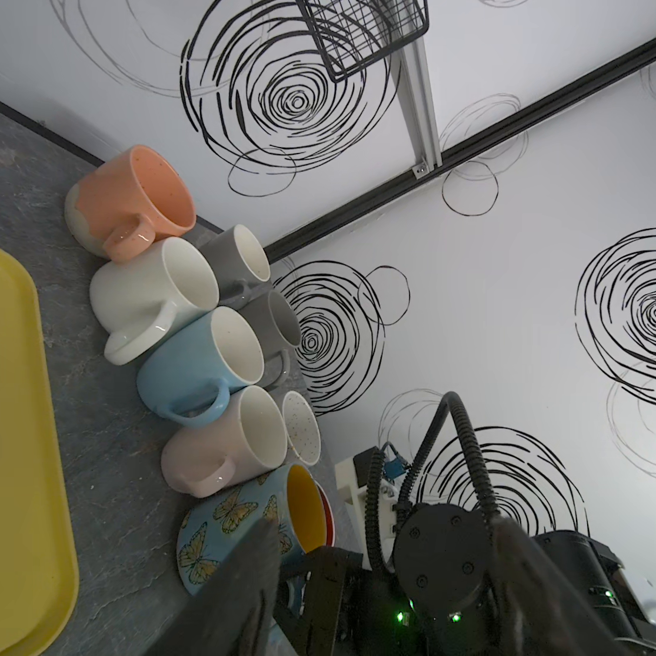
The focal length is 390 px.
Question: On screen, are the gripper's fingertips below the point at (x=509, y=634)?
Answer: No.

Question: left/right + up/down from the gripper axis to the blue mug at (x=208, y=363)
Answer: The in-plane displacement from the gripper axis to the blue mug at (x=208, y=363) amounts to 16.2 cm to the left and 11.8 cm down.

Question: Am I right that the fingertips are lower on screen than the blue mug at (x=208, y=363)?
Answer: Yes.

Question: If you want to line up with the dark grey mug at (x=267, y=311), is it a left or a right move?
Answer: Going by the photo, left.

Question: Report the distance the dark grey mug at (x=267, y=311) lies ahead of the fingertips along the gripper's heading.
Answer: Looks like 37.9 cm.

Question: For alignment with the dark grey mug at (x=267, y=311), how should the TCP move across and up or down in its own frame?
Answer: You'd move 14.3 cm to the left and 13.5 cm down.

